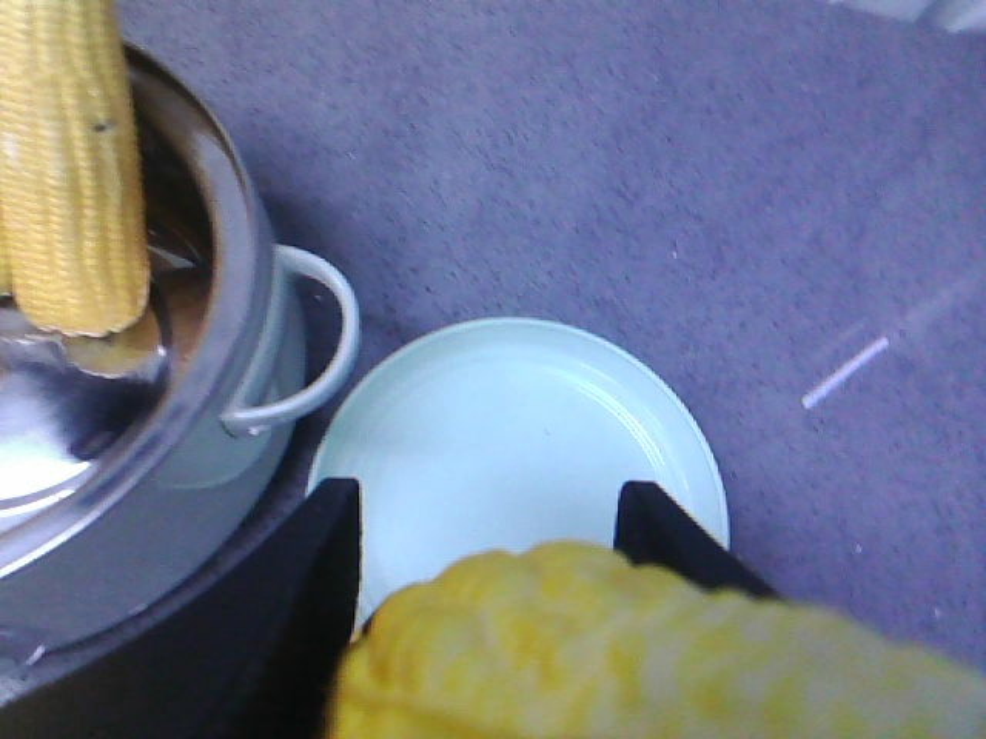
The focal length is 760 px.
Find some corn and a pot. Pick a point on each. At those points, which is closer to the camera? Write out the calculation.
Corn: pixel (73, 231), depth ≈ 29.8 cm
Pot: pixel (162, 453), depth ≈ 24.9 cm
Compare the depths: 24.9 < 29.8
Answer: pot
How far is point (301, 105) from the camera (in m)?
0.479
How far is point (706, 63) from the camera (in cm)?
53.2
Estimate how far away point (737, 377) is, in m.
0.432
